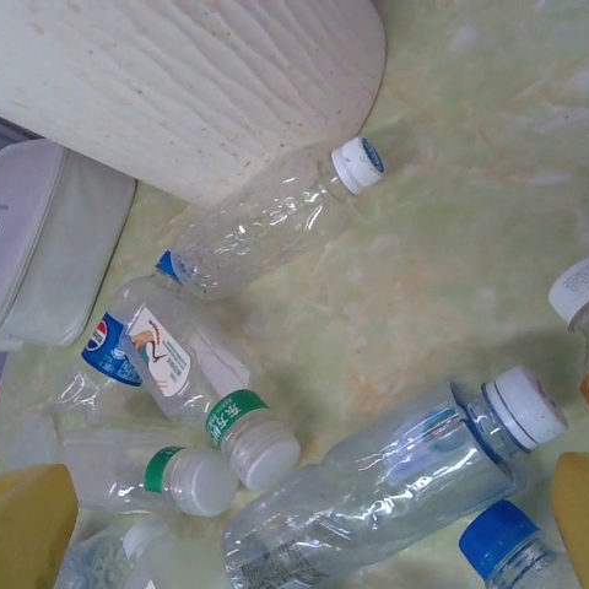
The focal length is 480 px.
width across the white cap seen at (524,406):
2 cm
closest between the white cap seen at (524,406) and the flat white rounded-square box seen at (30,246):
The white cap
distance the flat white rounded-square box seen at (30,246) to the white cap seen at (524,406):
47 cm
